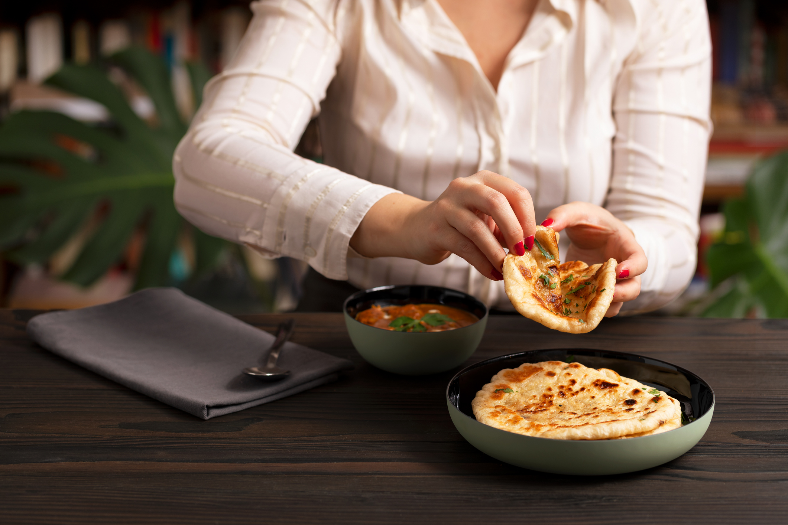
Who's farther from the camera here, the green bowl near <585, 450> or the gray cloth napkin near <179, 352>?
gray cloth napkin

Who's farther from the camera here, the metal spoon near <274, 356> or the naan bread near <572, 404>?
metal spoon

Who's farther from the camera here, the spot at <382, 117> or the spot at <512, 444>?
spot at <382, 117>

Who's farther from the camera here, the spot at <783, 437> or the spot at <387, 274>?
spot at <387, 274>

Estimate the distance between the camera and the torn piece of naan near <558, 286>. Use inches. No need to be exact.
38

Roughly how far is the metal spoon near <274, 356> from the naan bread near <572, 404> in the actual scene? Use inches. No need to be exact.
12

